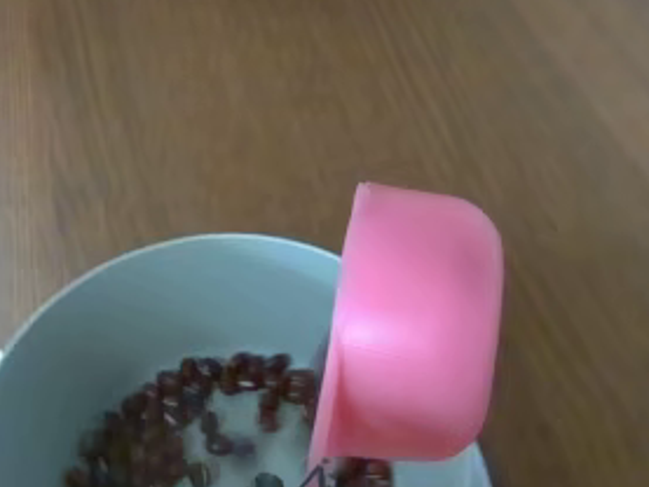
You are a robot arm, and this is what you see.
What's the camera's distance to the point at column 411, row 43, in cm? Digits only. 43.0
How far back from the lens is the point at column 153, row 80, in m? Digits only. 0.395
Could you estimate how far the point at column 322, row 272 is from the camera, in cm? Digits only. 22.0
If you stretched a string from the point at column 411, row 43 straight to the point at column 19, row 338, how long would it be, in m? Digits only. 0.301
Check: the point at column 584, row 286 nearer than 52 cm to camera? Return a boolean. True
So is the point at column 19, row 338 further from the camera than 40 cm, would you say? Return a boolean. False
